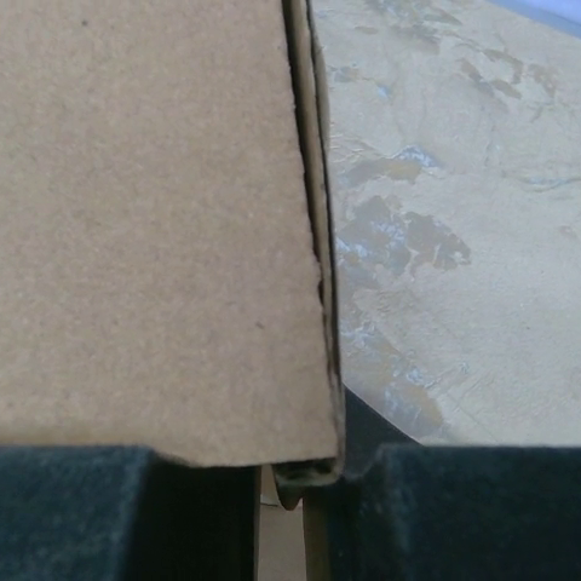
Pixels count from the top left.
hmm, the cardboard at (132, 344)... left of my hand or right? left
